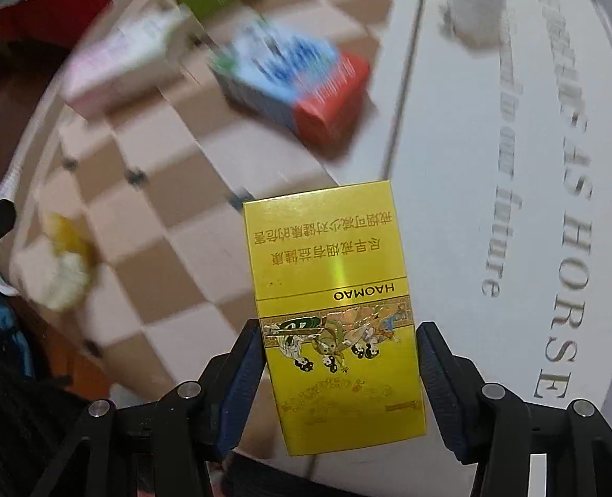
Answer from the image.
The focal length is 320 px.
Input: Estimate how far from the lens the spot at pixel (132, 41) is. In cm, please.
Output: 19 cm
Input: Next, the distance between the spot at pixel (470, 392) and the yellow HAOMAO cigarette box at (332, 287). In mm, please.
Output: 58 mm
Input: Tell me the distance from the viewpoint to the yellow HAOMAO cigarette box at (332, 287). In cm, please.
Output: 11 cm
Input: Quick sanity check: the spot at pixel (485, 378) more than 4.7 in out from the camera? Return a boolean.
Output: true
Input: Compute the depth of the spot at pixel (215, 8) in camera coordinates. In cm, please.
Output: 22 cm
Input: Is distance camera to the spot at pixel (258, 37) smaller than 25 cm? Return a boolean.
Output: true
